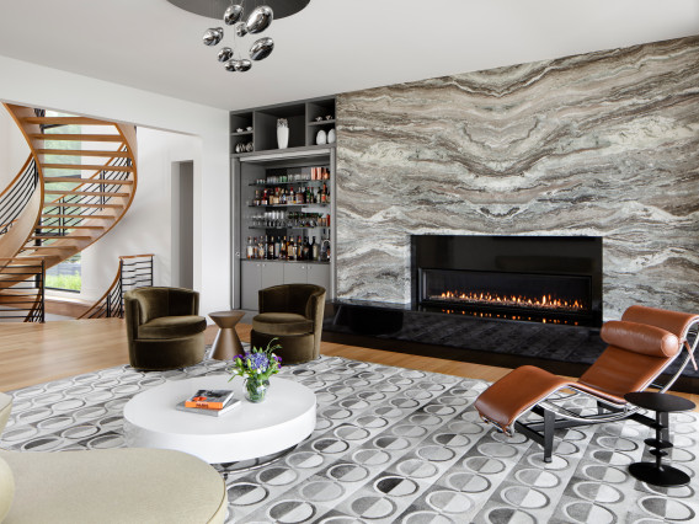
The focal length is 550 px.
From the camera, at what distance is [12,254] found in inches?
364

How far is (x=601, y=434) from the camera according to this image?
11.6ft

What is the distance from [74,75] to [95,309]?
503 centimetres

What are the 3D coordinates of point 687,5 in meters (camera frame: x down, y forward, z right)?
(-1.92, 4.14, 2.53)

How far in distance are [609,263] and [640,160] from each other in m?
0.99

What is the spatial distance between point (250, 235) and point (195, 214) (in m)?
0.86

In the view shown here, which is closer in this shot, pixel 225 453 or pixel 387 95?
pixel 225 453

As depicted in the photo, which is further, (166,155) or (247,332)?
(166,155)

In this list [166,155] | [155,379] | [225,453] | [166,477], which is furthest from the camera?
[166,155]

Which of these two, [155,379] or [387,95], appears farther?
[387,95]

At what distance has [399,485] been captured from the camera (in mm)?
2790

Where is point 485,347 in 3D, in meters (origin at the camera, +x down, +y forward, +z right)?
(0.86, 5.55, 1.37)

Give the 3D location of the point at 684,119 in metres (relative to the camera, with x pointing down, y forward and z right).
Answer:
(-1.26, 4.90, 2.97)

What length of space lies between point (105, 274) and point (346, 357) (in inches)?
240

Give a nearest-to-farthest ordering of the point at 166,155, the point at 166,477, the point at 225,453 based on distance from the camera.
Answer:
the point at 166,477 < the point at 225,453 < the point at 166,155

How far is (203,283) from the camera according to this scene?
7.48 meters

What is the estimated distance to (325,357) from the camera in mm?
5705

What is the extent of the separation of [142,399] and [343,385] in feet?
5.83

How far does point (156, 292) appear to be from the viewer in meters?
5.42

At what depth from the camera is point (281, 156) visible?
744cm

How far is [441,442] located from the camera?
11.1 ft

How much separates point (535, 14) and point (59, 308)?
9.58 m

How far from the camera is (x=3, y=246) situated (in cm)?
933
